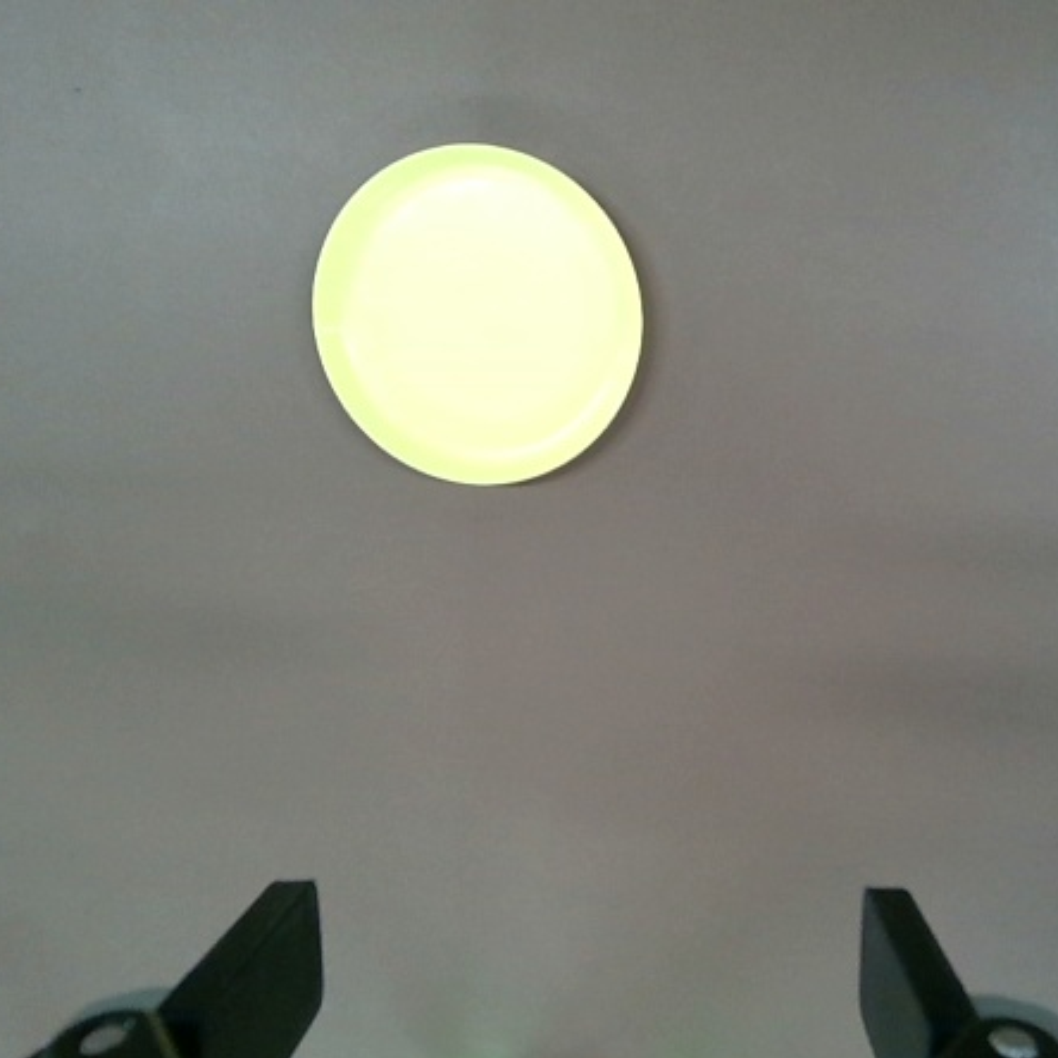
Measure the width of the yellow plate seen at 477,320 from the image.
18.5 cm
